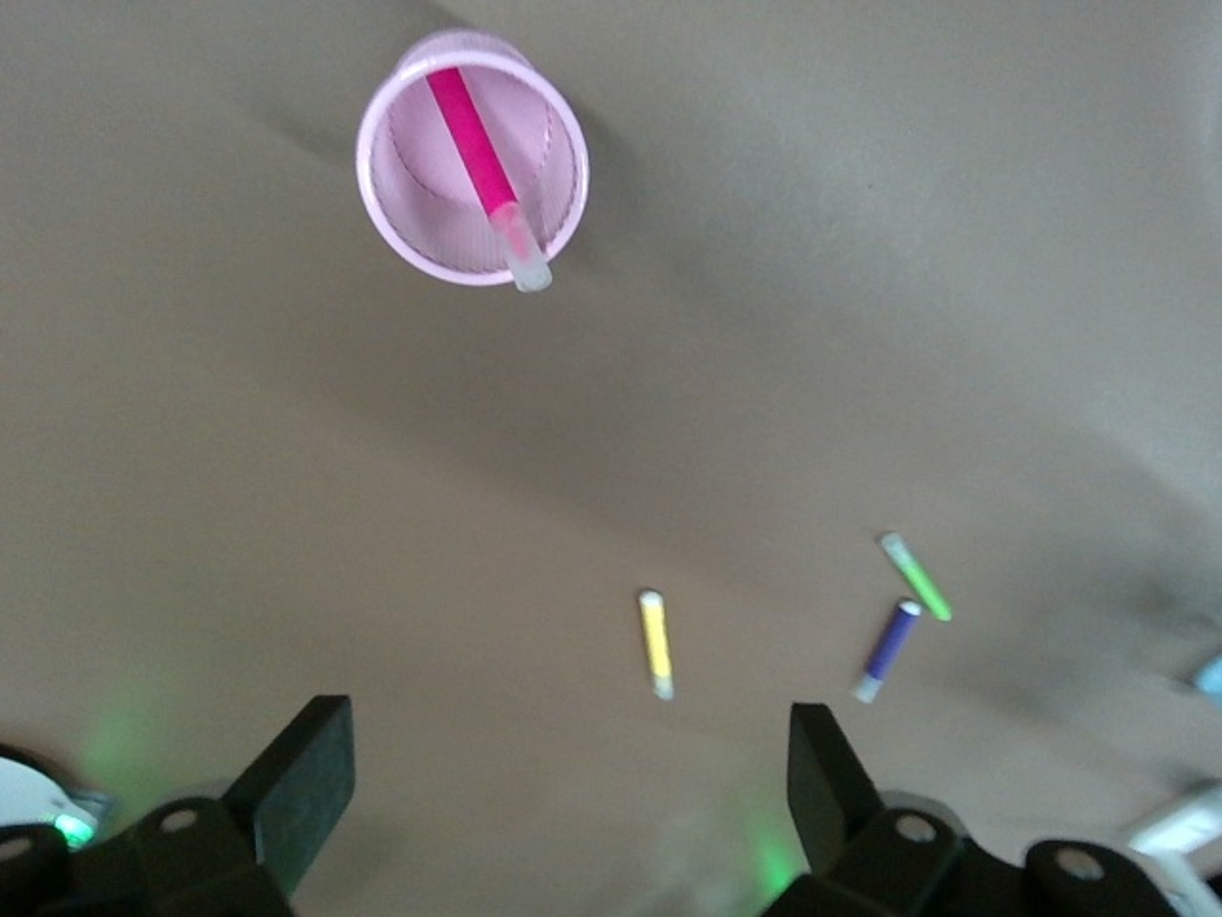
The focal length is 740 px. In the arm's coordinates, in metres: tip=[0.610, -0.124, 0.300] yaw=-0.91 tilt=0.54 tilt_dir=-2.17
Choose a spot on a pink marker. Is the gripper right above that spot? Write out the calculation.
Pink marker: pixel (474, 144)
Where the gripper would land: (495, 275)
Error right in the image ~ -0.003 m
Error up in the image ~ 0.082 m
Image right, in the arm's axes = (cos(yaw), sin(yaw)) = (cos(-0.91), sin(-0.91)) = (0.614, -0.790)
Image up, in the arm's axes = (-sin(yaw), cos(yaw)) = (0.790, 0.614)
Move = error right * image right + error up * image up = -0.003 * (0.614, -0.790) + 0.082 * (0.790, 0.614) = (0.063, 0.053) m
Target = tip + move = (0.610, -0.124) + (0.063, 0.053) = (0.673, -0.071) m
Length of the move = sqrt(0.063**2 + 0.053**2) = 0.082 m
Lined up (within 0.02 m)? 0.082 >= 0.02, so no
